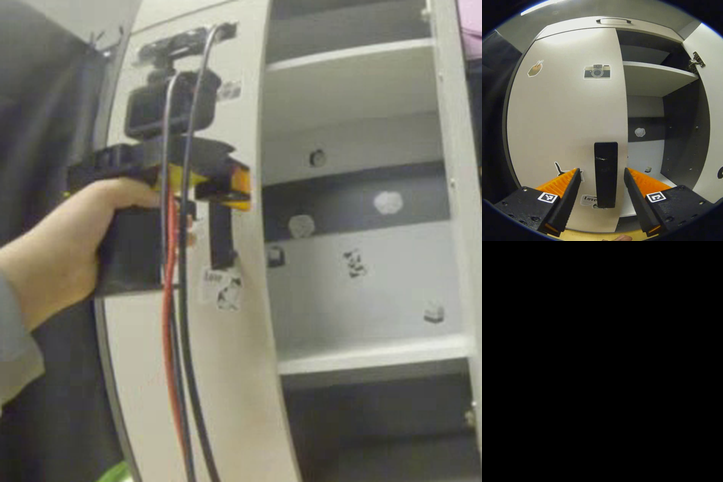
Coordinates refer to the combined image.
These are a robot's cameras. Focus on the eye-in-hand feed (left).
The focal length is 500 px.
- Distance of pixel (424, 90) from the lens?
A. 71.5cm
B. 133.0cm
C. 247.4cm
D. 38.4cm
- A
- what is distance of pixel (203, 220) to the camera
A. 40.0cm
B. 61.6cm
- B
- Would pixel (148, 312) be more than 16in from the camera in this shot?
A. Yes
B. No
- A
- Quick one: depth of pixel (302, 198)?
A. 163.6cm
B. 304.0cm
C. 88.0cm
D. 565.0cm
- C
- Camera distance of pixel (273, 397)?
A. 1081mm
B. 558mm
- B
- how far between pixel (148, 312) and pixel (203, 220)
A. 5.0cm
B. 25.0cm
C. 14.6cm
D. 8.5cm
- C
